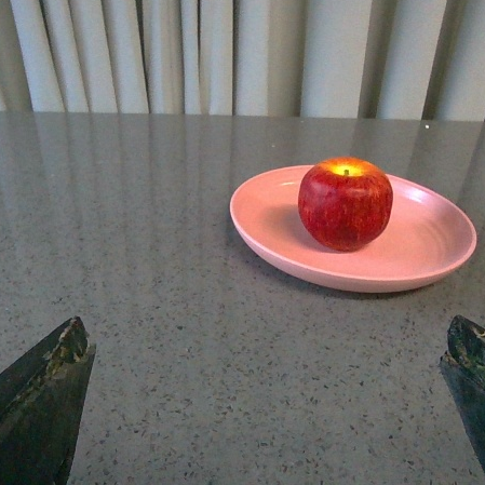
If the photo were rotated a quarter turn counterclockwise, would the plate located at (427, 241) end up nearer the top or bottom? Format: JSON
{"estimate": "top"}

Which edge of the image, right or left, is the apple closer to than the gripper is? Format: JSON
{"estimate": "right"}

